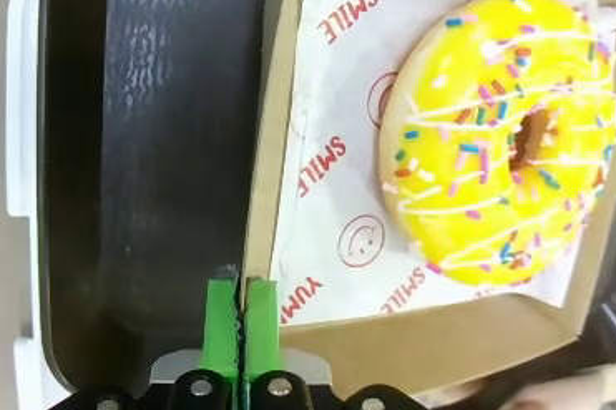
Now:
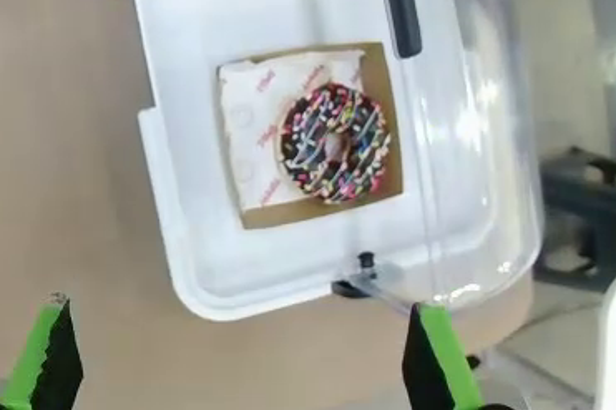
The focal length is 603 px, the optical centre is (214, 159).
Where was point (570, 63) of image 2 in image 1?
hidden
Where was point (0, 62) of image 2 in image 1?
out of view
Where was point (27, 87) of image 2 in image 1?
out of view
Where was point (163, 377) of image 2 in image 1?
out of view
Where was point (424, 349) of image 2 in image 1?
on the gripper
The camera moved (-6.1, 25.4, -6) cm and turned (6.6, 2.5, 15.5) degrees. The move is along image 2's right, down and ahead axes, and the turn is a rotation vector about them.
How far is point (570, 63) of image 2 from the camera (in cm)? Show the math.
In image 1: hidden, so can't triangulate
Estimated depth ≈ 156.4 cm
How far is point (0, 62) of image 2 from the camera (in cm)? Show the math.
In image 1: out of view, so can't triangulate
Estimated depth ≈ 45.7 cm
